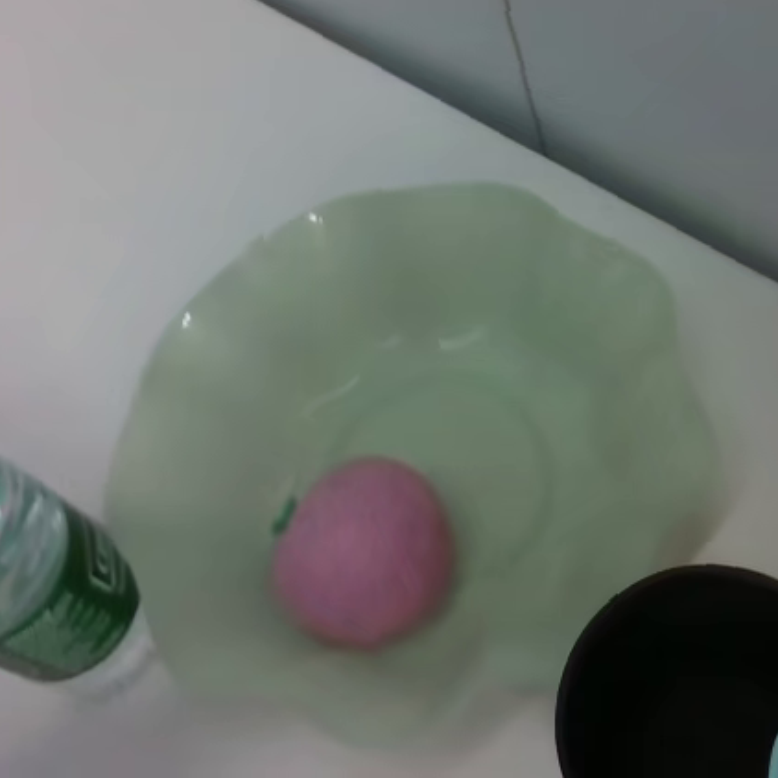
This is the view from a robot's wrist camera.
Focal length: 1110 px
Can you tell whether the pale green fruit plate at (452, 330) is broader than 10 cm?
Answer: Yes.
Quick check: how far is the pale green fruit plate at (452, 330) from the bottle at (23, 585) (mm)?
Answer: I'd say 189 mm.
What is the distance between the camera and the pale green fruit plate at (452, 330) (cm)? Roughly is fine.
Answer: About 47 cm.
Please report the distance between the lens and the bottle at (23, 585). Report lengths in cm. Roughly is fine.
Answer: Its depth is about 35 cm.
